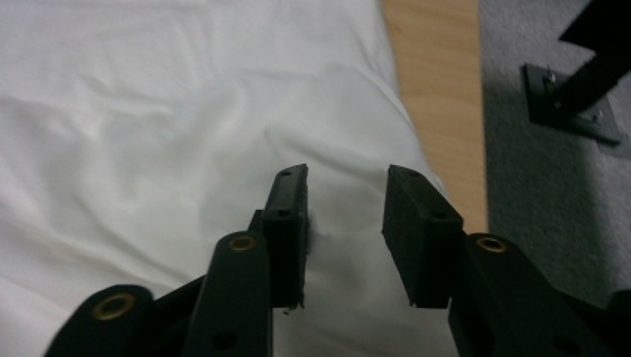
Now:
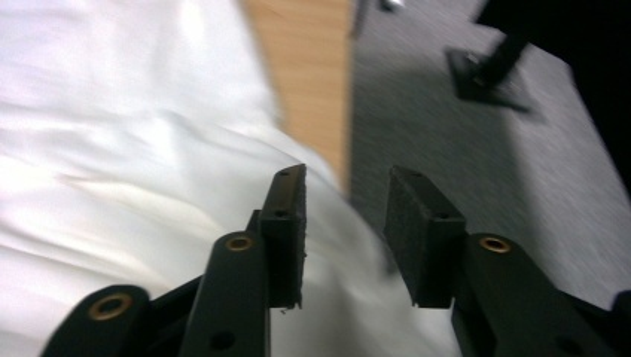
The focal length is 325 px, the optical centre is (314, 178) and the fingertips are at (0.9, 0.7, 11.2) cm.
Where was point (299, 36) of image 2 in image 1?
[426, 59]
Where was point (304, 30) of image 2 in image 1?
[431, 52]
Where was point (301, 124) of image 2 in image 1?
[439, 166]
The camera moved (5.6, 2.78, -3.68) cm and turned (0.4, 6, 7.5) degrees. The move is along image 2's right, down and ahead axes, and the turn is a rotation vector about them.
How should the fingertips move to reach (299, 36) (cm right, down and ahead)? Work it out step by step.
In image 1: (426, 59)
Lens distortion: small
Without the rotation = (426, 59) rotated by (-0.4, -6, -7.5) degrees = (373, 54)
Disparity in x = 373 − 299 = 74 px
Pixels from centre = 373 − 314 = 59 px
Depth = (focal length × move right − pixels from centre × move ahead) ÷ disparity = (325 × 5.6 − 59 × (-3.68)) ÷ 74 = (1820 − (-217.12)) ÷ 74 = 2037.12 ÷ 74 = 27.5 cm
Right of the camera = (x − centre x) × depth ÷ focal length = (299 − 314) × 27.5 ÷ 325 = -1.3 cm
Down from the camera = (y − centre y) × depth ÷ focal length = (36 − 178) × 27.5 ÷ 325 = -12.0 cm
Offset = (right, down, depth) − fingertips = (-1.3, -12.0, 27.5) − (0.9, 0.7, 11.2) = (-2.2, -12.7, 16.3) cm
Between the fingers? no
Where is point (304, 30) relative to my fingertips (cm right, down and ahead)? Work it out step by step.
In image 1: (431, 52)
Lens distortion: small
Without the rotation = (431, 52) rotated by (-0.4, -6, -7.5) degrees = (377, 47)
Disparity in x = 377 − 304 = 73 px
Pixels from centre = 377 − 314 = 63 px
Depth = (focal length × move right − pixels from centre × move ahead) ÷ disparity = (325 × 5.6 − 63 × (-3.68)) ÷ 73 = (1820 − (-231.84)) ÷ 73 = 2051.84 ÷ 73 = 28.1 cm
Right of the camera = (x − centre x) × depth ÷ focal length = (304 − 314) × 28.1 ÷ 325 = -0.9 cm
Down from the camera = (y − centre y) × depth ÷ focal length = (30 − 178) × 28.1 ÷ 325 = -12.8 cm
Offset = (right, down, depth) − fingertips = (-0.9, -12.8, 28.1) − (0.9, 0.7, 11.2) = (-1.8, -13.5, 16.9) cm
Between the fingers? no
